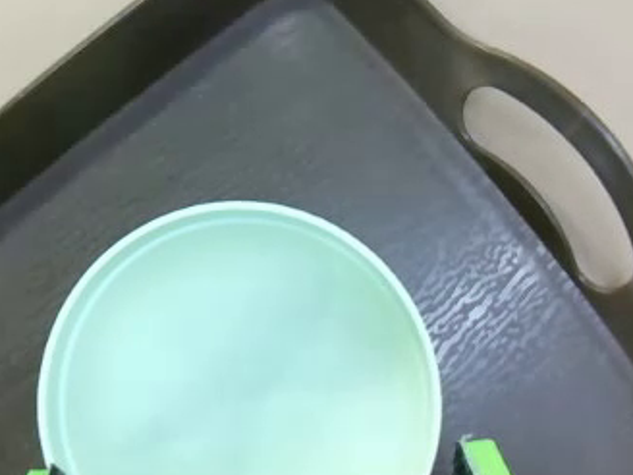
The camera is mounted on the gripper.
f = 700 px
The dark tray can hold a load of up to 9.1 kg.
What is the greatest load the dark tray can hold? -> The dark tray can hold up to 9.1 kg.
How much is the distance from the spot @ (x=365, y=111) to the handle cut-out @ (x=568, y=178)? Report lengths in cm. -> 8 centimetres.
What is the distance between the camera and the handle cut-out @ (x=568, y=178)? Report lengths in cm. -> 25 centimetres.
Do you think the spot @ (x=365, y=111) or the spot at pixel (x=93, y=416) is closer to the camera? -> The spot at pixel (x=93, y=416).
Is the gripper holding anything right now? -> No, the gripper does not appear to be holding anything.
How far away from the viewer does the spot at pixel (x=334, y=421) sit? Report lengths in cm. -> 22 centimetres.
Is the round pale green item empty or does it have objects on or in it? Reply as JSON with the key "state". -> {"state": "empty"}
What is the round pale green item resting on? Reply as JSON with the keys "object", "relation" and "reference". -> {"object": "round pale green item", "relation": "on", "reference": "dark tray"}
